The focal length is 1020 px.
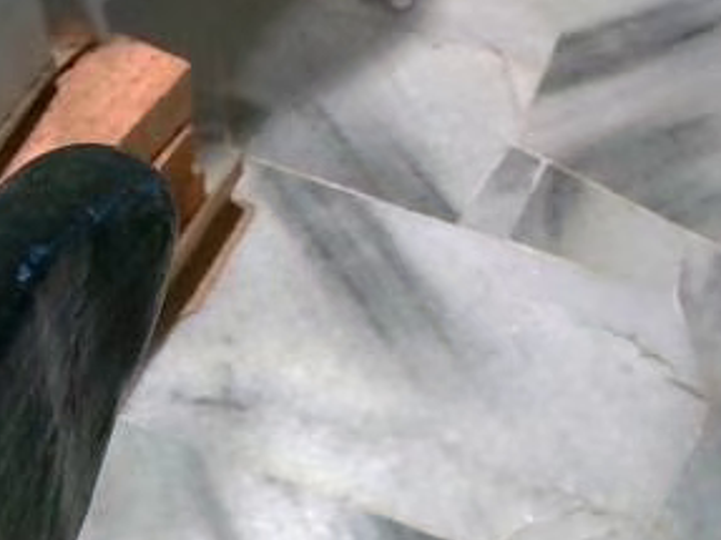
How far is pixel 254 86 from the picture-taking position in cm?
116.1

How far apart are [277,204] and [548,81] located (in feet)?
1.243

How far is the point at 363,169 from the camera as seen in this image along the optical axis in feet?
3.620

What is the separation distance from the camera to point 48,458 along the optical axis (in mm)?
80

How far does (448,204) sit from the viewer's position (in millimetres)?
1085

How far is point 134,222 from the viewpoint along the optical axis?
9.4 centimetres

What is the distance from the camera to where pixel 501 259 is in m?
1.047

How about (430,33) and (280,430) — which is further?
(430,33)

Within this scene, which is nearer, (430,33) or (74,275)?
(74,275)

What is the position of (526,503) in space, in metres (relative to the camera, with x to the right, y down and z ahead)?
(0.143, 0.198, 0.902)

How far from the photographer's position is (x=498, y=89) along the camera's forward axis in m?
1.192

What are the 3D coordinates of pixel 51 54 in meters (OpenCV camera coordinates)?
(-0.255, -0.178, 0.834)

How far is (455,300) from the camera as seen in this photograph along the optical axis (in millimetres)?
1016

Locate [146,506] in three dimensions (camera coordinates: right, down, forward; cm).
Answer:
(-17.5, 19.2, 87.7)

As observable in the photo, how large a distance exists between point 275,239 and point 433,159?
20.6 centimetres

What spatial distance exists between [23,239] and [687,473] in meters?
0.926

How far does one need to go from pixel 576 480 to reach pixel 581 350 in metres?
0.133

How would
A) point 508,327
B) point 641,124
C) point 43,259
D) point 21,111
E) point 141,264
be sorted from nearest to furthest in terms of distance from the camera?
1. point 43,259
2. point 141,264
3. point 21,111
4. point 508,327
5. point 641,124

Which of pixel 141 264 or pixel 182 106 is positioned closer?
pixel 141 264

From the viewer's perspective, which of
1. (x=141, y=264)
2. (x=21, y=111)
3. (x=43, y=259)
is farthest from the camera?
(x=21, y=111)

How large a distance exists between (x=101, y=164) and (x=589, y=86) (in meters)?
1.174

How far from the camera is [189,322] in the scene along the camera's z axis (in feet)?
3.203

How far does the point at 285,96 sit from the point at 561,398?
460 millimetres
